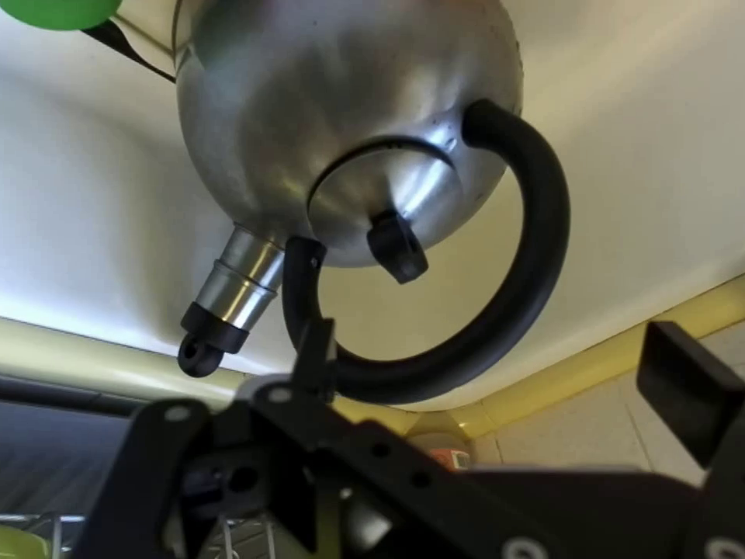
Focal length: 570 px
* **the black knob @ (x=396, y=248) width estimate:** 0.9 in.
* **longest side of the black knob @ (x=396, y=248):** 1.4 in.
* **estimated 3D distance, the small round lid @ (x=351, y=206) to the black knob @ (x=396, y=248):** 1.2 in.
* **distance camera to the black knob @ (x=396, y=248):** 10.0 in.
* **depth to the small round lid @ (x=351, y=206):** 10.3 in.
